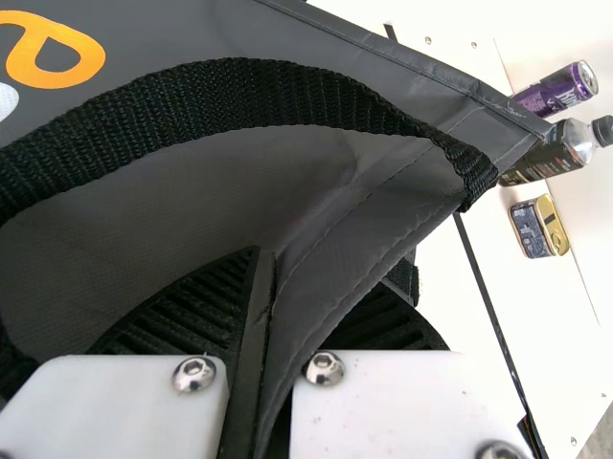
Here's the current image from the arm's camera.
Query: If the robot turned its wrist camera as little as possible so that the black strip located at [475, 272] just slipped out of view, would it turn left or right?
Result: left
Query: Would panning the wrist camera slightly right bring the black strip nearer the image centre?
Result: yes
